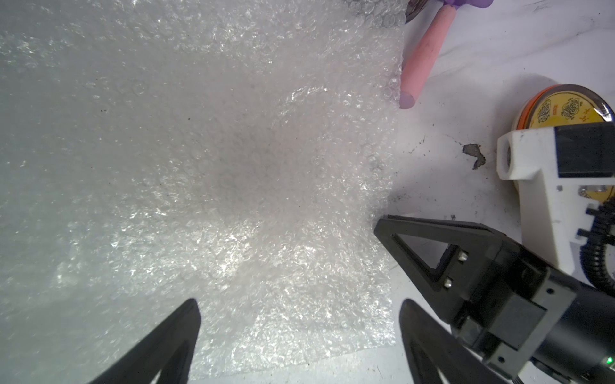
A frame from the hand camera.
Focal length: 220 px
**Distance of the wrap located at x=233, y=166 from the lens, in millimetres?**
171 mm.

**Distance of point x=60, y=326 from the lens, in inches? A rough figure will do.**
6 in.

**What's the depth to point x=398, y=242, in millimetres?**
183 mm.

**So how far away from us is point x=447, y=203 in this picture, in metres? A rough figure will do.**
0.22 m.

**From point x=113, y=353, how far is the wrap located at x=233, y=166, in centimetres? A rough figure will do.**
15 cm.

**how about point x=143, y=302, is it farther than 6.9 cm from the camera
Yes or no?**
Yes.

